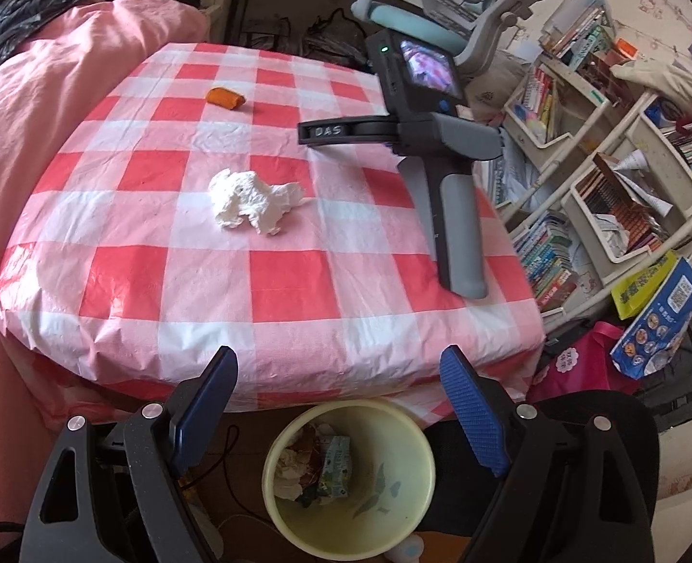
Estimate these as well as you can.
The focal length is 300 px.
Which is nearest the camera out of the yellow bin located at (348, 477) and pixel (233, 369)? Pixel (233, 369)
What's the z-distance of pixel (190, 153) from the camera (cm)? 22.0 cm
I want to know how far pixel (273, 59) is from the camera. (Unit: cm) 36.8 cm
